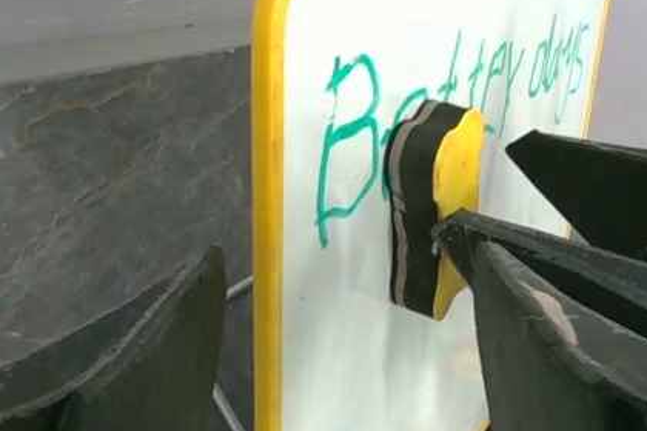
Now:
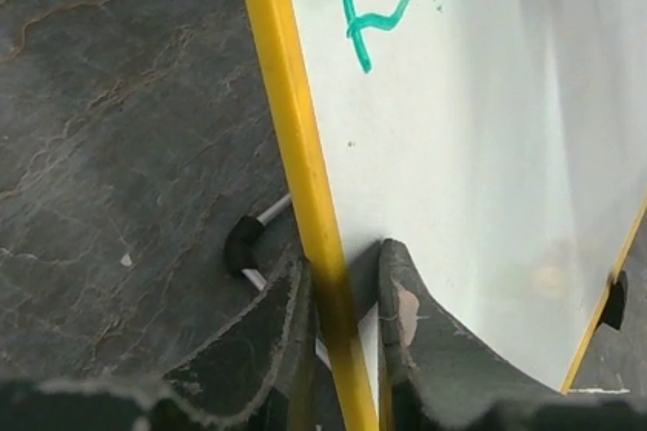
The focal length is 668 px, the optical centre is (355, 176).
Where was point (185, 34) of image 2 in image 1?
[162, 138]
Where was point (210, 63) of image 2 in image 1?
[180, 166]
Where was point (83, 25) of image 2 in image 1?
[77, 126]
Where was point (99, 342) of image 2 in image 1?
hidden
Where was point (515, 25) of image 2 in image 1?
hidden
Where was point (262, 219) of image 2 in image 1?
hidden
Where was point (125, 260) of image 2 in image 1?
hidden
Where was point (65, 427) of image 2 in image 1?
on the gripper
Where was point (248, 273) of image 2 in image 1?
hidden
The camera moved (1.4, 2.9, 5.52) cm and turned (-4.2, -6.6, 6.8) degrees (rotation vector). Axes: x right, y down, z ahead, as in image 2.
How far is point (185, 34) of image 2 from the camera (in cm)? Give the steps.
In image 1: (162, 138)
Lens distortion: small
Corrected for the turn = (162, 138) rotated by (4.2, 6.6, -6.8) degrees = (236, 109)
Shift in y = 109 − 34 = 75 px
Pixels from centre = 109 − 176 = -67 px
Depth = (focal length × move down − pixels from centre × move ahead) ÷ shift = (668 × 2.9 − (-67) × 5.52) ÷ 75 = (1937.2 − (-369.84)) ÷ 75 = 2307.04 ÷ 75 = 30.8 cm
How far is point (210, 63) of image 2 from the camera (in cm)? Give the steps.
In image 1: (180, 166)
Lens distortion: small
Corrected for the turn = (180, 166) rotated by (4.2, 6.6, -6.8) degrees = (257, 134)
Shift in y = 134 − 63 = 71 px
Pixels from centre = 134 − 176 = -42 px
Depth = (focal length × move down − pixels from centre × move ahead) ÷ shift = (668 × 2.9 − (-42) × 5.52) ÷ 71 = (1937.2 − (-231.84)) ÷ 71 = 2169.04 ÷ 71 = 30.5 cm
